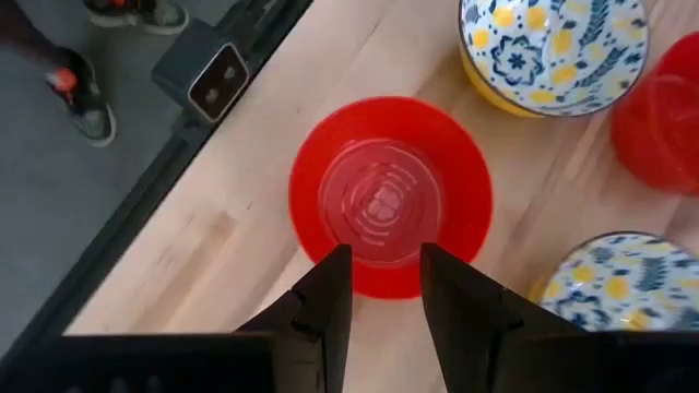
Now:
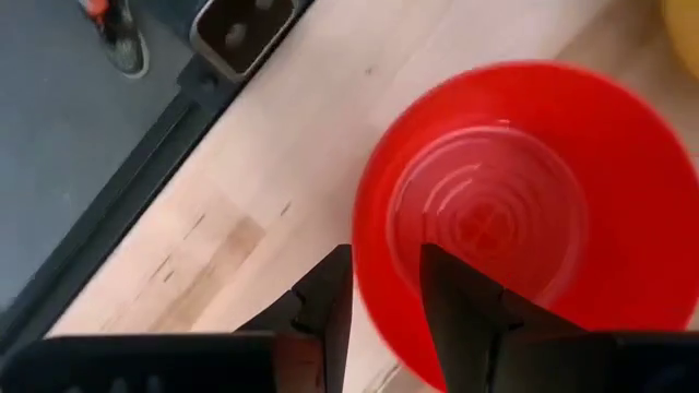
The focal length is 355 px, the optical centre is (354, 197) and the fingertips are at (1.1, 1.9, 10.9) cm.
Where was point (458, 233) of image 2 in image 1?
[363, 206]
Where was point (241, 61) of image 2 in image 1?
[215, 111]
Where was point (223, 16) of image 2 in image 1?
[203, 85]
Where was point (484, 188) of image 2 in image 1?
[380, 178]
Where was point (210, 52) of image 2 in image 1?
[196, 107]
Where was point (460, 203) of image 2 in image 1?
[366, 189]
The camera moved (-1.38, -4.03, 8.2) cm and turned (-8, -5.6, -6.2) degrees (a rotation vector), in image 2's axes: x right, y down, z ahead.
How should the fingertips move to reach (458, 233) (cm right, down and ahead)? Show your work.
In image 1: (363, 206)
Lens distortion: small
Without the rotation = (363, 206) rotated by (8, 5.6, 6.2) degrees = (400, 159)
Shift in y = 159 − 233 = -74 px
Pixels from centre = 159 − 197 = -38 px
Depth = (focal length × move down − pixels from centre × move ahead) ÷ shift = (355 × (-4.03) − (-38) × 8.2) ÷ (-74) = (-1430.65 − (-311.6)) ÷ (-74) = -1119.05 ÷ (-74) = 15.1 cm
Right of the camera = (x − centre x) × depth ÷ focal length = (458 − 354) × 15.1 ÷ 355 = 4.4 cm
Down from the camera = (y − centre y) × depth ÷ focal length = (233 − 197) × 15.1 ÷ 355 = 1.5 cm
Offset = (right, down, depth) − fingertips = (4.4, 1.5, 15.1) − (1.1, 1.9, 10.9) = (3.3, -0.4, 4.2) cm
Between the fingers? no
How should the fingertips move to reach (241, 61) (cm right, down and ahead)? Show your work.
In image 1: (215, 111)
Lens distortion: small
Without the rotation = (215, 111) rotated by (8, 5.6, 6.2) degrees = (261, 47)
Shift in x = 261 − 241 = 20 px
Pixels from centre = 261 − 354 = -93 px
Depth = (focal length × move right − pixels from centre × move ahead) ÷ shift = (355 × (-1.38) − (-93) × 8.2) ÷ 20 = (-489.9 − (-762.6)) ÷ 20 = 272.7 ÷ 20 = 13.6 cm
Right of the camera = (x − centre x) × depth ÷ focal length = (241 − 354) × 13.6 ÷ 355 = -4.3 cm
Down from the camera = (y − centre y) × depth ÷ focal length = (61 − 197) × 13.6 ÷ 355 = -5.2 cm
Offset = (right, down, depth) − fingertips = (-4.3, -5.2, 13.6) − (1.1, 1.9, 10.9) = (-5.4, -7.1, 2.7) cm
Between the fingers? no
